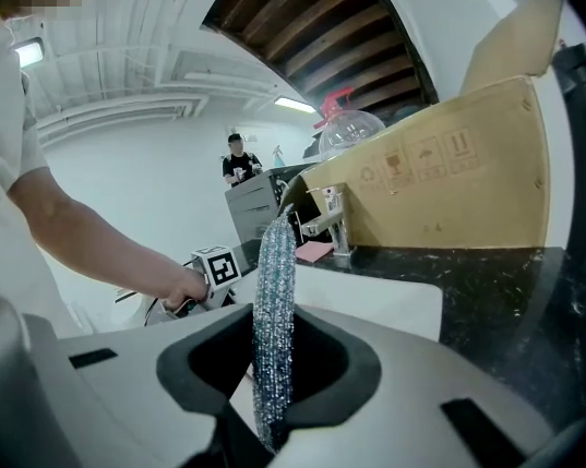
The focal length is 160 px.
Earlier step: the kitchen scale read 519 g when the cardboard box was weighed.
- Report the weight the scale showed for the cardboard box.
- 519 g
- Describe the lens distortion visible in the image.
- Strong wide-angle, fisheye-like curvature
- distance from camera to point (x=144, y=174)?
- Point (x=144, y=174) sits 152 cm from the camera.
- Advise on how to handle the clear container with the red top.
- Grip it gently but firmly and keep it upright so that nothing spills.
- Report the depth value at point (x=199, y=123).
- The distance between the lens and point (x=199, y=123) is 193 cm.
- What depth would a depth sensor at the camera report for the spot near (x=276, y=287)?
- The distance between the lens and the spot near (x=276, y=287) is 9 cm.
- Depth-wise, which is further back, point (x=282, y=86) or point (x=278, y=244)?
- Of the two, point (x=282, y=86) and point (x=278, y=244), the farther is point (x=282, y=86).
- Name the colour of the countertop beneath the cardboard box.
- Black with pale speckles
